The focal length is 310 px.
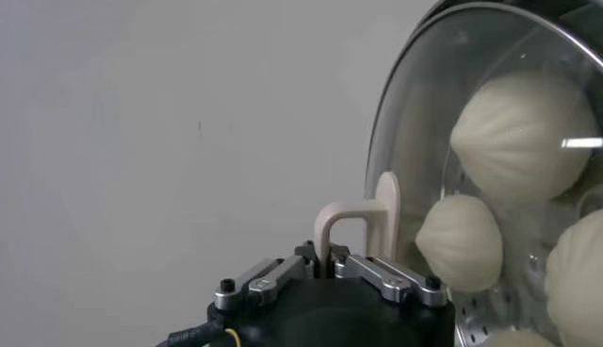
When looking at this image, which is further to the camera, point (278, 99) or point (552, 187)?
point (278, 99)

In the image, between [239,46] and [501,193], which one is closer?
[501,193]

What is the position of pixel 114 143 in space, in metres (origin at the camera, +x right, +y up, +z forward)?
(-0.324, 0.055, 0.523)

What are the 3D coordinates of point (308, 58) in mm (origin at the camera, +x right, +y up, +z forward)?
(7, 195, 514)

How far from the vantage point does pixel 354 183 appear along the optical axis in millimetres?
523

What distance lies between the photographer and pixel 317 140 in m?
0.519

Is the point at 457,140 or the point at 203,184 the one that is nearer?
the point at 457,140

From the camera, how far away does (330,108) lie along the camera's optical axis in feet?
1.697

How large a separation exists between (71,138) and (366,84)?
1.674ft

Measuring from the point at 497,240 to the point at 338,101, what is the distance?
0.342 meters

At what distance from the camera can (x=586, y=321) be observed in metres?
0.122

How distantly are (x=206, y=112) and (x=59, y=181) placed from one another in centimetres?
28.1

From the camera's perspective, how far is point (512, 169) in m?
0.181

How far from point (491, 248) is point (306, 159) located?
32.8 centimetres

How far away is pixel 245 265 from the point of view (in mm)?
526

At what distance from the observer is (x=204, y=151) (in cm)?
52.2

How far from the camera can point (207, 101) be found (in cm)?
51.8
